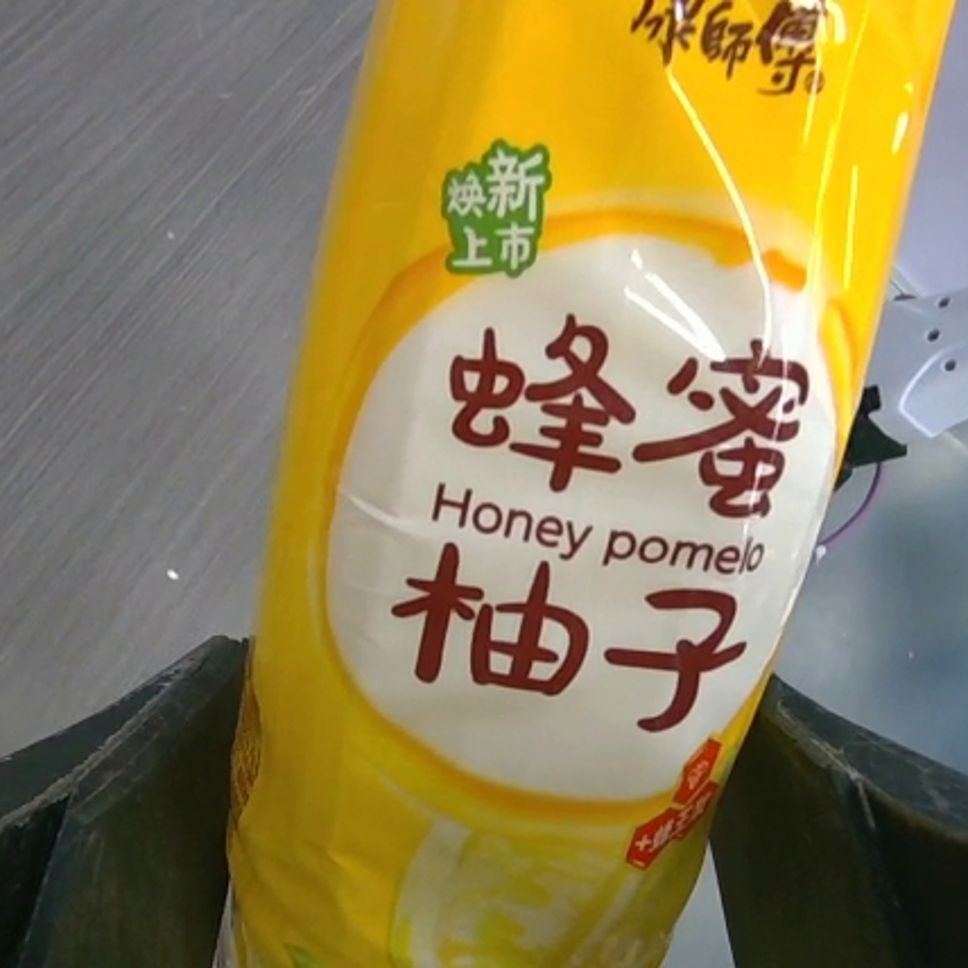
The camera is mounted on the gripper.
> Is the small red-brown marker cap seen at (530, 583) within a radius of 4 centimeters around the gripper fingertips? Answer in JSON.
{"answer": null}
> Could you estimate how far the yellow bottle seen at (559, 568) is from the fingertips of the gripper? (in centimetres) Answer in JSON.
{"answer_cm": 6.2}
